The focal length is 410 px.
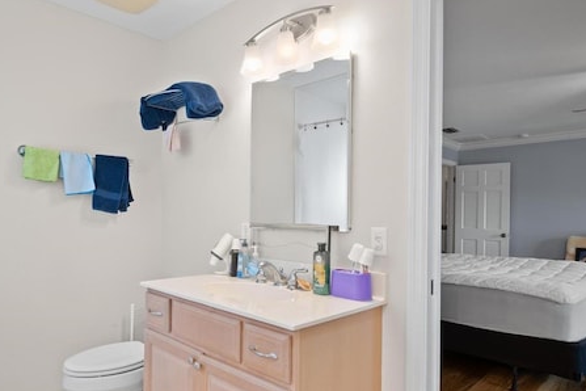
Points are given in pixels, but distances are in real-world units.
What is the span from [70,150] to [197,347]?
157 centimetres

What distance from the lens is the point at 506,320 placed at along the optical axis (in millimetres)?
2919

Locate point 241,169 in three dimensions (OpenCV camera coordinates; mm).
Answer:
(-300, -144, 2339)

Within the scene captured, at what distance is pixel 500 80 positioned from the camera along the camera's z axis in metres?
3.83

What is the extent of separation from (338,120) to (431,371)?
1.11 metres

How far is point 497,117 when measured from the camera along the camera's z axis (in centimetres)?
513

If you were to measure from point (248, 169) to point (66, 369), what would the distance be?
1428 millimetres

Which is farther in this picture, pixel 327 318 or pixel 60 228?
pixel 60 228

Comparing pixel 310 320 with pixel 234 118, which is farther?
pixel 234 118

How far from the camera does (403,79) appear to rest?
5.54ft

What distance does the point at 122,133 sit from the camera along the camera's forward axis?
2.70 metres

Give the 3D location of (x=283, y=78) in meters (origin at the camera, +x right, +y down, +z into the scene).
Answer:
(-0.05, -0.60, 2.12)

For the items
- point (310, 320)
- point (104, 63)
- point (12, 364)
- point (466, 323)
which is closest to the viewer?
point (310, 320)

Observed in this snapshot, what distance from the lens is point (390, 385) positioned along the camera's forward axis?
1.64 metres

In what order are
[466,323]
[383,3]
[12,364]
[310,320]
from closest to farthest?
[310,320] → [383,3] → [12,364] → [466,323]

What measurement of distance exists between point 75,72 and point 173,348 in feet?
6.00

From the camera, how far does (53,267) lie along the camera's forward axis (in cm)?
235

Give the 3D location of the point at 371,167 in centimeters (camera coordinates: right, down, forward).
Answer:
(32, -12, 176)

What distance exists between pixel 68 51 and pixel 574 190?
625 centimetres

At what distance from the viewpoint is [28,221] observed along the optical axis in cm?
225

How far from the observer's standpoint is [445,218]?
6995mm

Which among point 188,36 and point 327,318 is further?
point 188,36

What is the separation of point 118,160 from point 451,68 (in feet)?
8.96
